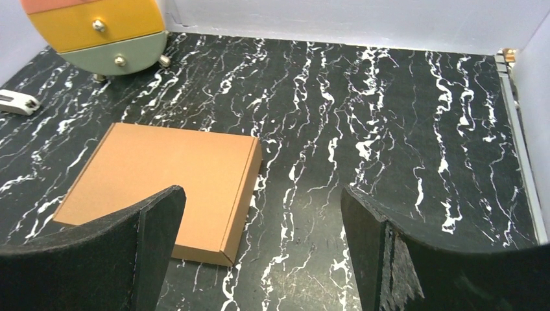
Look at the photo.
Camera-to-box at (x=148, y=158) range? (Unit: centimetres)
Its depth is about 43.5 cm.
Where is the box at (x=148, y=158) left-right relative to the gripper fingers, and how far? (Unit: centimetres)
Should be 18.7 cm to the left.
